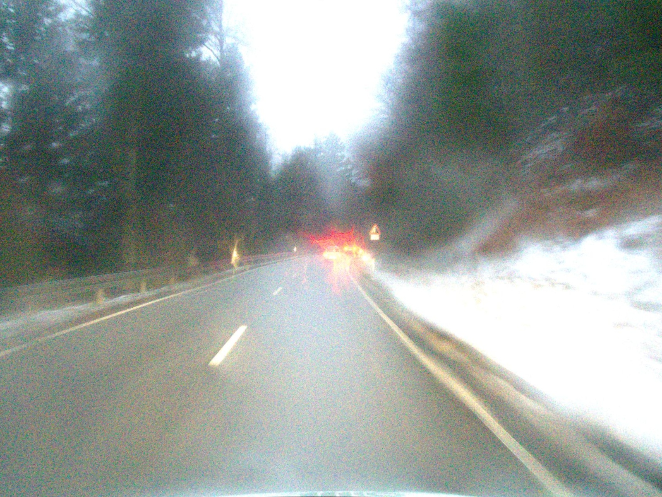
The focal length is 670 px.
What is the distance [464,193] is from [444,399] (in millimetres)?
22180

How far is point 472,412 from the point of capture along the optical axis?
21.5 feet

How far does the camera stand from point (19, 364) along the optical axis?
8.24 meters

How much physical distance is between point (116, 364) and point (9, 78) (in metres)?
17.4

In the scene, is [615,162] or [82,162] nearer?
[615,162]

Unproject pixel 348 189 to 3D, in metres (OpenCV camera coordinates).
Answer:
(1.20, -3.81, 45.51)

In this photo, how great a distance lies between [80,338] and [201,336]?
1887 mm

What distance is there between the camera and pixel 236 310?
50.8 feet

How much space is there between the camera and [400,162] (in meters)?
45.2

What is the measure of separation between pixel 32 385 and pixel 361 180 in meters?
39.1

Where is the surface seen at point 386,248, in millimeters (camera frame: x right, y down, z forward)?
(3768, -19, 45559)

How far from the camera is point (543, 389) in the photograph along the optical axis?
6.88 meters

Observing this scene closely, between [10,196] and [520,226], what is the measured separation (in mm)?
14815

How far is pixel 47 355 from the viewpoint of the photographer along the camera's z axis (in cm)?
898

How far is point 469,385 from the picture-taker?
7.39m

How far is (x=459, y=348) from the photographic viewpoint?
10129 millimetres

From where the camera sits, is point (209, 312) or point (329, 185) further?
point (329, 185)

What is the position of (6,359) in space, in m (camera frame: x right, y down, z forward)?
(-4.30, 1.40, 8.79)

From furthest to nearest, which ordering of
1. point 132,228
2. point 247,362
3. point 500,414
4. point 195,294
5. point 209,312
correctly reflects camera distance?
point 132,228 → point 195,294 → point 209,312 → point 247,362 → point 500,414

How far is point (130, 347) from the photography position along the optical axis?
32.3 ft

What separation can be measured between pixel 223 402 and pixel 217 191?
41790mm

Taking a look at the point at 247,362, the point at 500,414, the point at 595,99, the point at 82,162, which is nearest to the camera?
the point at 500,414

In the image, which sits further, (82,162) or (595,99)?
(82,162)
